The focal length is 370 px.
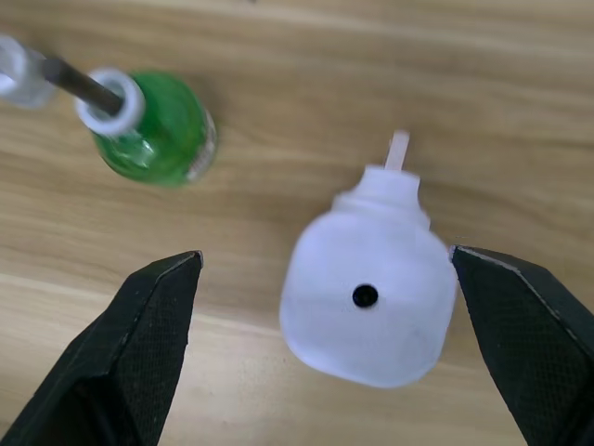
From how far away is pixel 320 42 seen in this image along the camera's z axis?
6.35 inches

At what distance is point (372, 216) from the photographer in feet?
0.387

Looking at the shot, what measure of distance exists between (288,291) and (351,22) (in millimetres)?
123

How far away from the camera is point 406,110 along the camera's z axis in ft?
0.517

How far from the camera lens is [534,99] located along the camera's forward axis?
0.512 ft

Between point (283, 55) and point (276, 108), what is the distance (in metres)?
0.025

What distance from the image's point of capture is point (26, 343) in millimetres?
171

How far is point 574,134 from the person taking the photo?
155 millimetres

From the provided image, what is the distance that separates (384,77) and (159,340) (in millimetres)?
141

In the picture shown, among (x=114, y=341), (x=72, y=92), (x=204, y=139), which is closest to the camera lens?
(x=114, y=341)

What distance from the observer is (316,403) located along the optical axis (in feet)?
0.508

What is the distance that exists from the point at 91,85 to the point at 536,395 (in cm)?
12.9

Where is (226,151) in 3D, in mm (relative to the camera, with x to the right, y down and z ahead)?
(-32, -32, 163)

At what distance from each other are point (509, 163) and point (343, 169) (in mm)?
72

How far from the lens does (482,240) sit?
15.3cm

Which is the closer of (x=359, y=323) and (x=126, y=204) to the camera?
(x=359, y=323)

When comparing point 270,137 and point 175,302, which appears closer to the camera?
point 175,302

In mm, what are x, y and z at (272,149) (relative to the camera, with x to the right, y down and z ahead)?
(-11, -33, 161)

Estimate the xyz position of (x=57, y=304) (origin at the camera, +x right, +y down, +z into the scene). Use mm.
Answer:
(-114, 38, 169)

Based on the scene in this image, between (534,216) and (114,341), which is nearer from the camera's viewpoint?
(114,341)

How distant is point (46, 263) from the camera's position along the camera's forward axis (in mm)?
170

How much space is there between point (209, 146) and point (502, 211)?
0.128m

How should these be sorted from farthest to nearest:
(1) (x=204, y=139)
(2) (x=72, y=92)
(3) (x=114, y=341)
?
(1) (x=204, y=139)
(2) (x=72, y=92)
(3) (x=114, y=341)
